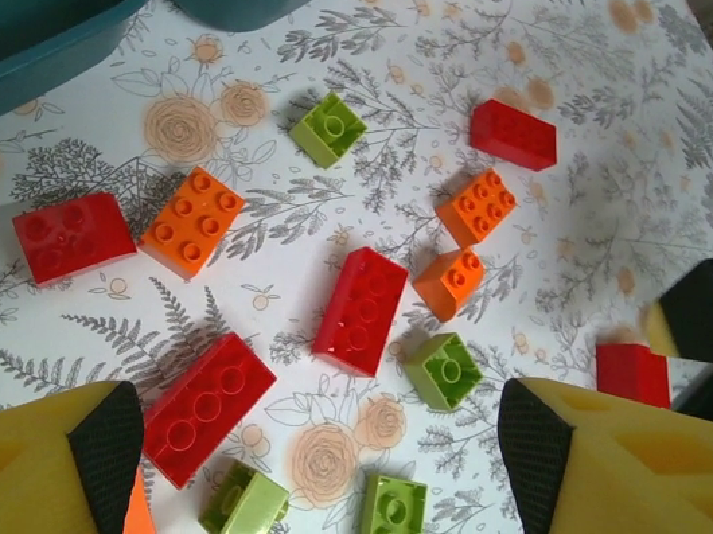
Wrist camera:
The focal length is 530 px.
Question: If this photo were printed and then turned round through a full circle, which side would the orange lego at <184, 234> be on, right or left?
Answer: left

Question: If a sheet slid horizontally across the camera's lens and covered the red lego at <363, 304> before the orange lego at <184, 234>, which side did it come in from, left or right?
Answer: right

